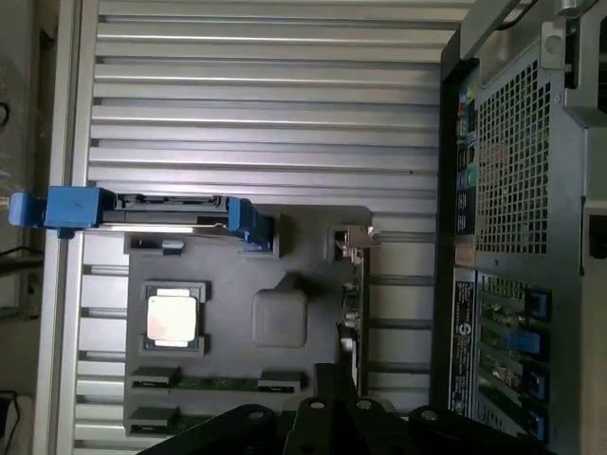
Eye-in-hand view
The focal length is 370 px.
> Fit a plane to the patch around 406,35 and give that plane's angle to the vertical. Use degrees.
90 degrees
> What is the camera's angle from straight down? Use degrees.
3 degrees
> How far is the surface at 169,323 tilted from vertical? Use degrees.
88 degrees
